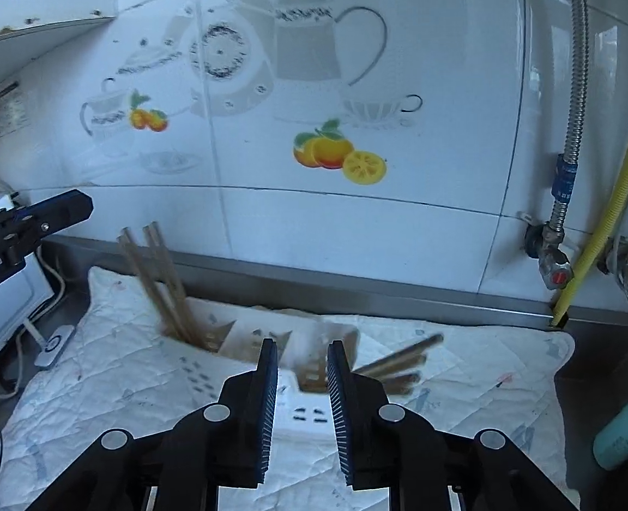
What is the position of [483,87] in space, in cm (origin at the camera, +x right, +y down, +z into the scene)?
(16.2, -16.0, 26.1)

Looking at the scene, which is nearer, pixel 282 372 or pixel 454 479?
pixel 454 479

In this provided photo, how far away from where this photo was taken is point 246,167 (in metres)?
0.376

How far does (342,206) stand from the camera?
0.374m

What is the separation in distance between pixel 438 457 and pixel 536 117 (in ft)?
1.083

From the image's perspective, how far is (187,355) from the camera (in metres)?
0.304

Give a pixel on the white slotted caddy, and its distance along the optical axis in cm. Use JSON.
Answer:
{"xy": [300, 414], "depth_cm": 31.3}

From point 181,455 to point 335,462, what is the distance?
0.327 metres

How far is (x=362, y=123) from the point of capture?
31.6 centimetres

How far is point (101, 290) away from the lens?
0.526 metres

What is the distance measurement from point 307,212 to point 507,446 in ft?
1.138

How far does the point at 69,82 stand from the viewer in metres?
0.354

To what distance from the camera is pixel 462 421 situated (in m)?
0.352

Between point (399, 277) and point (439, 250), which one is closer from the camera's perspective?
point (439, 250)

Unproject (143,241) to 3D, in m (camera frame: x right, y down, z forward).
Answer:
(-0.273, -0.024, 0.491)

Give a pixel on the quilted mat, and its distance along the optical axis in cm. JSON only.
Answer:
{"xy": [125, 375], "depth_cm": 41.2}

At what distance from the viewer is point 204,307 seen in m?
0.348

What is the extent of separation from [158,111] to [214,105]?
8.3cm

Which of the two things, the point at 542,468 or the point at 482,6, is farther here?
the point at 542,468
